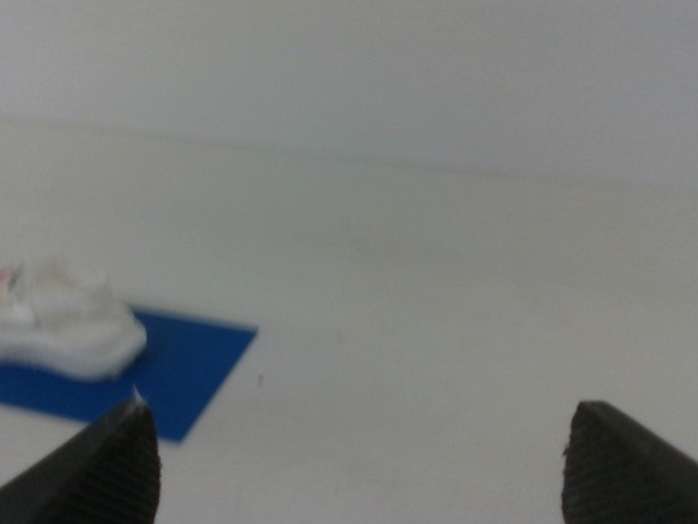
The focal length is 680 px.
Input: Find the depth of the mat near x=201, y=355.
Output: approximately 39.1 cm
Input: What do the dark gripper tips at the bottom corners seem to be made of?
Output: They seem to be made of black rubber or plastic.
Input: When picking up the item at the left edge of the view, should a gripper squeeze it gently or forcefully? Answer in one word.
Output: Gently
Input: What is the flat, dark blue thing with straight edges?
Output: It appears to be a mat or a sheet lying on the pale surface.
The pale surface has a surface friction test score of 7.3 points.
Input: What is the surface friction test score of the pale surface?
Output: 7.3 points
